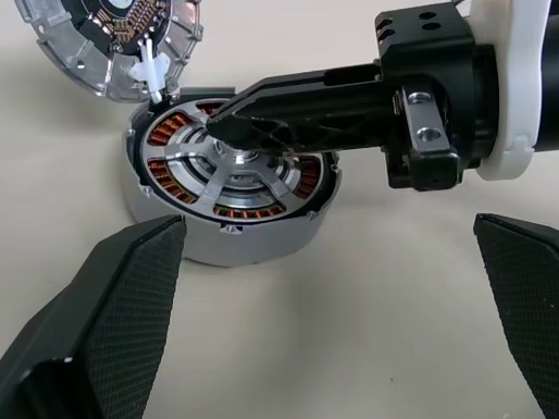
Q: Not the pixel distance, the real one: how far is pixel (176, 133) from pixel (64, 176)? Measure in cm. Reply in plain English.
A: About 5.1cm.
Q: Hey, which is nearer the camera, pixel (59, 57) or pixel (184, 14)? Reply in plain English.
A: The nearer one is pixel (59, 57).
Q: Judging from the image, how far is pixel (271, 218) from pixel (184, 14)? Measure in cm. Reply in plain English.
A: About 9.9cm apart.
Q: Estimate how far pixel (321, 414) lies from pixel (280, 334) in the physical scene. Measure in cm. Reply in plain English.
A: approx 3.1cm
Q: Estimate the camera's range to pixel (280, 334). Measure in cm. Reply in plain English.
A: Maybe 16.1cm.
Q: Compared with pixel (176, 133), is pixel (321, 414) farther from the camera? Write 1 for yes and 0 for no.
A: 0
